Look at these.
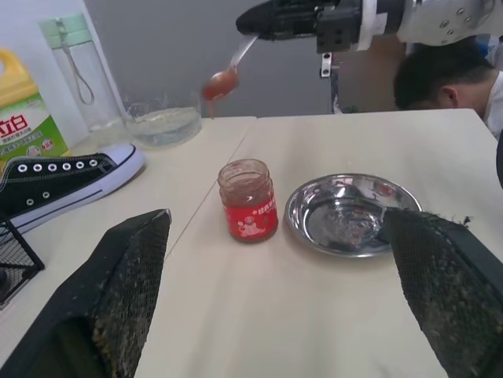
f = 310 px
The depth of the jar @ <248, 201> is 12.4 in.
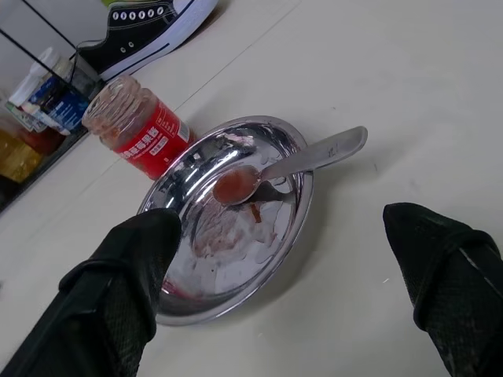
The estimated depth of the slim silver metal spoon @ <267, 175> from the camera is 7.6 in.
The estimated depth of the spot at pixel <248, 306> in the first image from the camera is 11.1 in.
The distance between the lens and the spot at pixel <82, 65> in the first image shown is 21.6 in.
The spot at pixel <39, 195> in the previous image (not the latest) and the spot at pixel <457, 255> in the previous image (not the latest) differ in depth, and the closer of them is the spot at pixel <457, 255> in the previous image (not the latest).
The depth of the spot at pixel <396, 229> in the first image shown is 3.6 in.
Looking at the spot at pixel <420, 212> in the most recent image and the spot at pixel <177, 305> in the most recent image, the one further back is the spot at pixel <177, 305> in the most recent image.
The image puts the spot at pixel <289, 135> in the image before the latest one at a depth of 22.6 in.
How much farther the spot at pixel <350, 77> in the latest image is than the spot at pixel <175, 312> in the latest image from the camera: 2.2 in.
